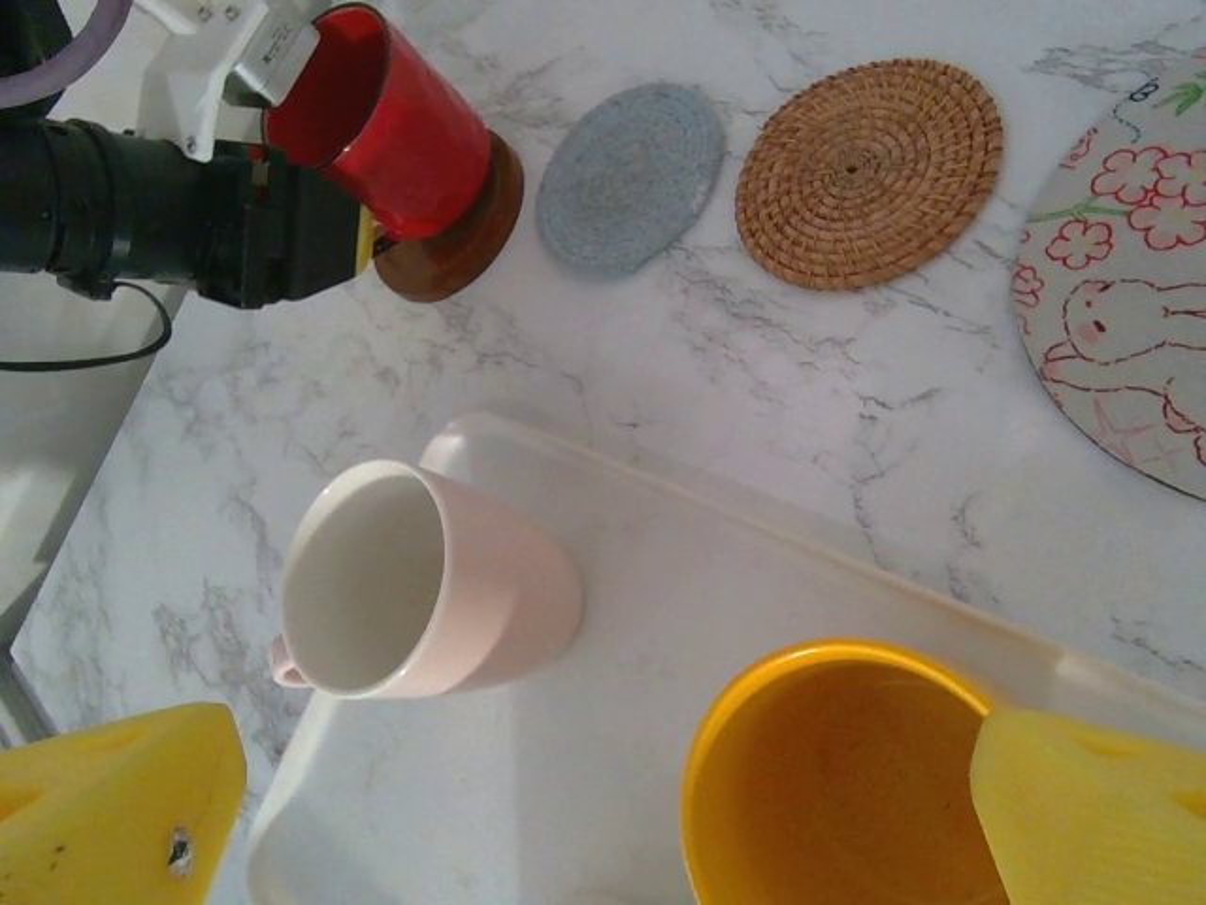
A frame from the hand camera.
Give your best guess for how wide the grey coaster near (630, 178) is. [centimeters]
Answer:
roughly 10.6 cm
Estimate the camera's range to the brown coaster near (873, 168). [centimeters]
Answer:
That's 30.5 cm.
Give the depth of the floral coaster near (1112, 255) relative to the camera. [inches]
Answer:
9.9 in.
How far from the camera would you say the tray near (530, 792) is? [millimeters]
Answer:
About 309 mm from the camera.
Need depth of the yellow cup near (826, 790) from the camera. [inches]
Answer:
About 9.5 in.
